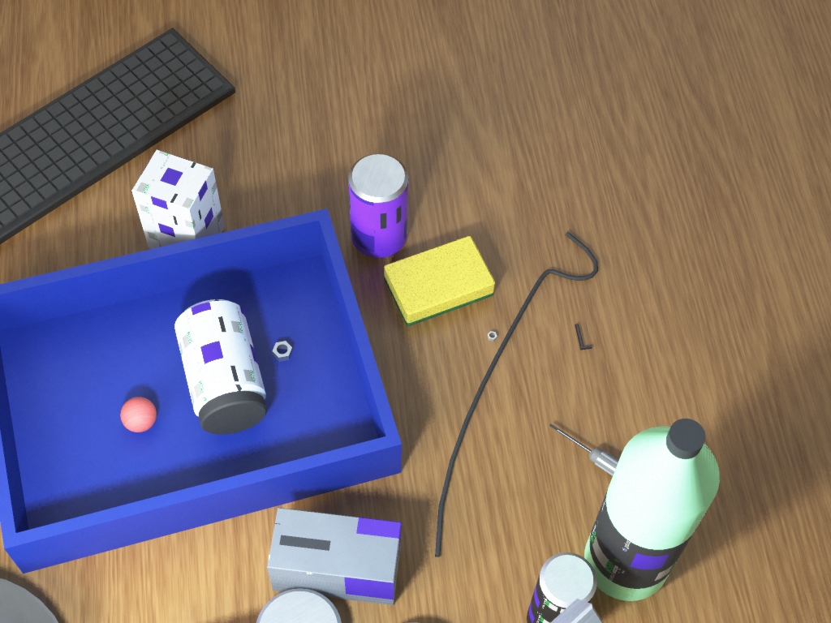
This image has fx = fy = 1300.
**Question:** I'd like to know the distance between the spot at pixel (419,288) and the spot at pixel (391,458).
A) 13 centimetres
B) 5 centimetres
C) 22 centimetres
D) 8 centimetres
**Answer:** C

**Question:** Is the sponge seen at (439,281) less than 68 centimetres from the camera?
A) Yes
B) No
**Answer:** B

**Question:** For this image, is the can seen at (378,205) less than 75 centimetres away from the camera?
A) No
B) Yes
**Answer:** A

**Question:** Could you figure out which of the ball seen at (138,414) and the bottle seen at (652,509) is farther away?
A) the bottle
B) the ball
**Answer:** B

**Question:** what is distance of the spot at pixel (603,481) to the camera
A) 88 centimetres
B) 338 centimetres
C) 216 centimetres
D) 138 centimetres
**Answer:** D

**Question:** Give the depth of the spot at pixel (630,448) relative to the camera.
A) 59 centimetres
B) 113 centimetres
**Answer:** B

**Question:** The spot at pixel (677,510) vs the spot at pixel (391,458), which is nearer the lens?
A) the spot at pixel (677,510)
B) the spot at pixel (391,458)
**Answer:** A

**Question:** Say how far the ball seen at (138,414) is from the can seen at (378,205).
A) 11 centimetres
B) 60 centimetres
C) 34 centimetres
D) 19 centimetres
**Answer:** C

